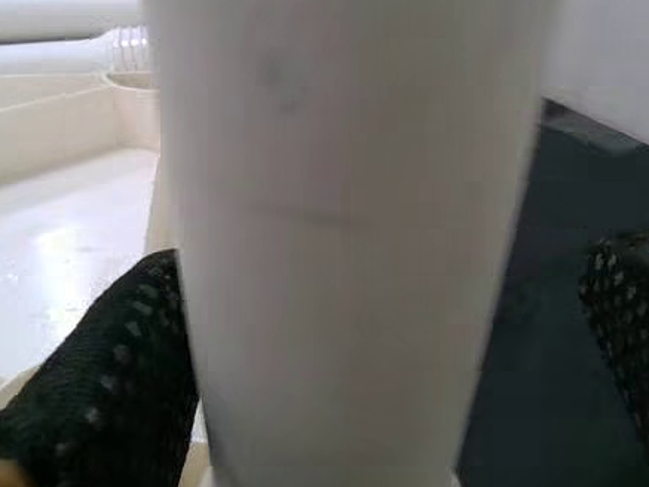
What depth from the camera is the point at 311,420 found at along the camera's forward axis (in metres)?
0.058

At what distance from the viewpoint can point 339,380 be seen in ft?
0.185

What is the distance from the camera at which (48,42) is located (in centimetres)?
33.7

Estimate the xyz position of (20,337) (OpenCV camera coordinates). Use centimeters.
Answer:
(-9.8, 3.0, 19.6)

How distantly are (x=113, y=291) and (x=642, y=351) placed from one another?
69 millimetres

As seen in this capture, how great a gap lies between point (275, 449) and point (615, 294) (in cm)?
5.4

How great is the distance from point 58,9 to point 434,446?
0.361m

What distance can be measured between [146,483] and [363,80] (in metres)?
0.051

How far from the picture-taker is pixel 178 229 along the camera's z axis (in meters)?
0.059

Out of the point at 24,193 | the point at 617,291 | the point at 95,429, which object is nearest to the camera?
the point at 95,429

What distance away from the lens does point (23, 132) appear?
286 millimetres

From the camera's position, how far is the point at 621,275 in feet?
0.278

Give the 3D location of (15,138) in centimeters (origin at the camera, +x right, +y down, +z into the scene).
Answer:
(-14.3, -4.8, 28.4)

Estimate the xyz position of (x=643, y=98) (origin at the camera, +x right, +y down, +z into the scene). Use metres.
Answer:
(0.196, -0.089, 0.362)

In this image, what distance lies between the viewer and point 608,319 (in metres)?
0.087

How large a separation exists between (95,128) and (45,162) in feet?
0.096

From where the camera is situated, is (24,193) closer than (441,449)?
No

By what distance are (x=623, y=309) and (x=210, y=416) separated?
5.8 centimetres

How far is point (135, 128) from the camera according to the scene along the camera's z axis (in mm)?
309

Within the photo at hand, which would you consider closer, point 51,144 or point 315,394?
point 315,394

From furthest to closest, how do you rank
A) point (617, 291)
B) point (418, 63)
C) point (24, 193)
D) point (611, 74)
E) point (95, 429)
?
1. point (611, 74)
2. point (24, 193)
3. point (617, 291)
4. point (95, 429)
5. point (418, 63)

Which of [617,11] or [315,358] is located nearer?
[315,358]

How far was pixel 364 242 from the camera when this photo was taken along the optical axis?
49 mm
